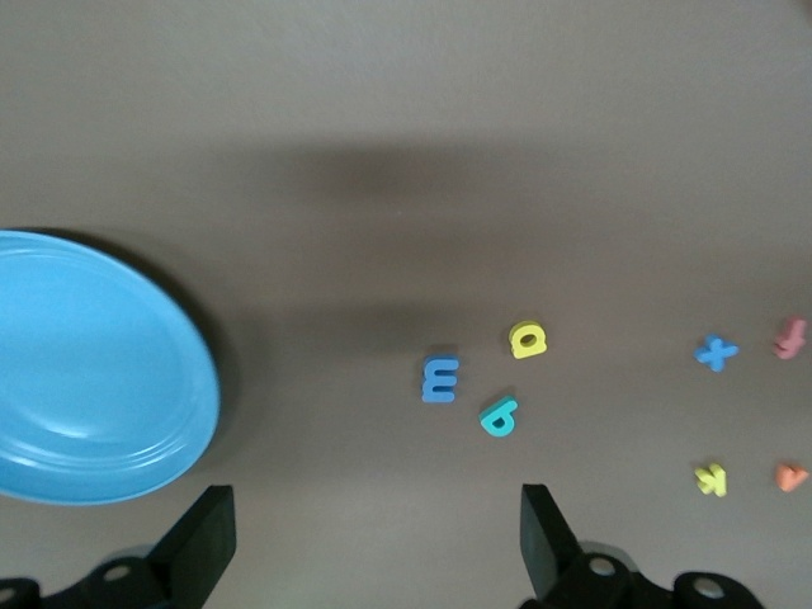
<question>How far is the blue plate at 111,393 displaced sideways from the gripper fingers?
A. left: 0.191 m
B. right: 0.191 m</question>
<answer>A</answer>
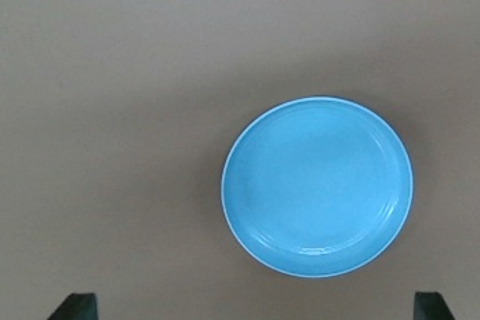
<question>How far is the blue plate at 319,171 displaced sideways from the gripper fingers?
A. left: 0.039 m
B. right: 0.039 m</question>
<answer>B</answer>
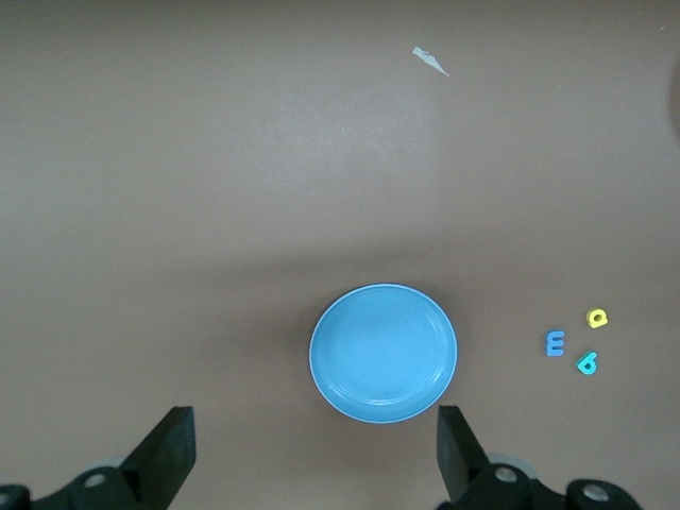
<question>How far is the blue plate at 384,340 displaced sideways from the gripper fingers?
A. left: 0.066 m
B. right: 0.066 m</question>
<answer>B</answer>
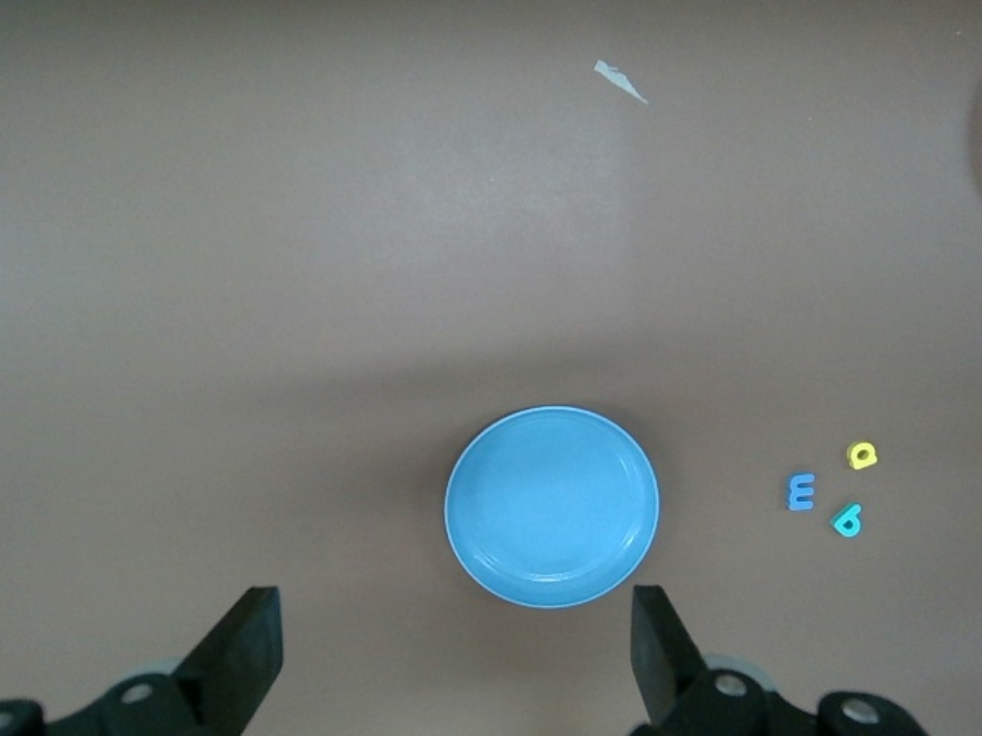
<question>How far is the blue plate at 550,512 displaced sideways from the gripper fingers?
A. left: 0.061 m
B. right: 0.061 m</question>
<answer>B</answer>
